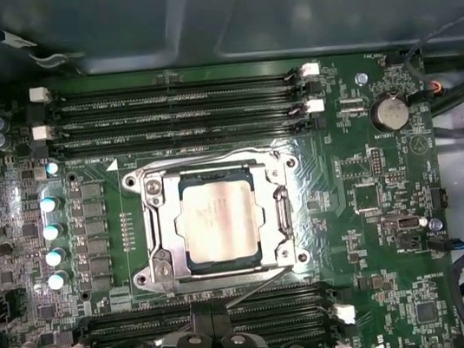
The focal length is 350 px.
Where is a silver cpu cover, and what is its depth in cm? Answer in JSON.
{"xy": [213, 221], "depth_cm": 19.0}
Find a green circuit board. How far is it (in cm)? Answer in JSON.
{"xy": [360, 175], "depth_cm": 20.8}
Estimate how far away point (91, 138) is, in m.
0.192
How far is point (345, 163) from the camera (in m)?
0.207
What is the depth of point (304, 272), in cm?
20.1
